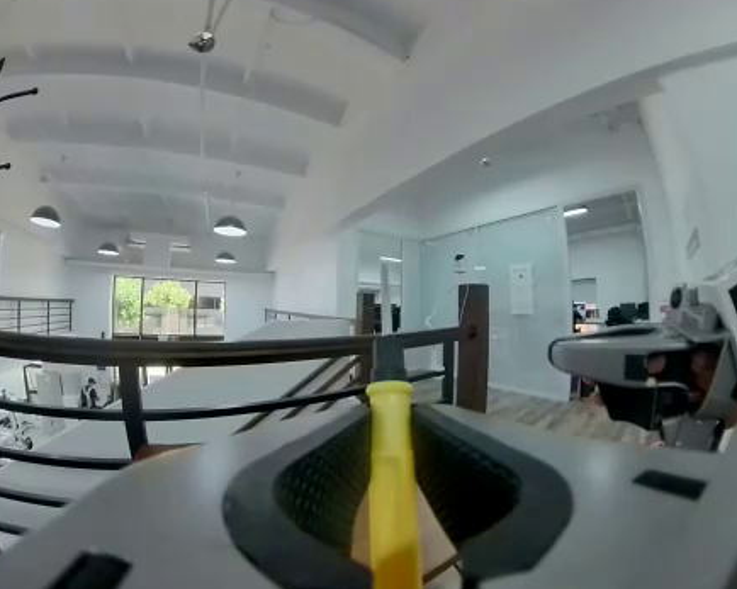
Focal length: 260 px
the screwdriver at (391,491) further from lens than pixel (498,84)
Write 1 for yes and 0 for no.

0

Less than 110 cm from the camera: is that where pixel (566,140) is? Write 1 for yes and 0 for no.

0

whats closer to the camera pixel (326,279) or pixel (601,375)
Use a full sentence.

Of the two, pixel (326,279) and pixel (601,375), the one nearest the camera is pixel (601,375).

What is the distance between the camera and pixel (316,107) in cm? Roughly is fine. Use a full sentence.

The depth of pixel (316,107) is 306 cm.

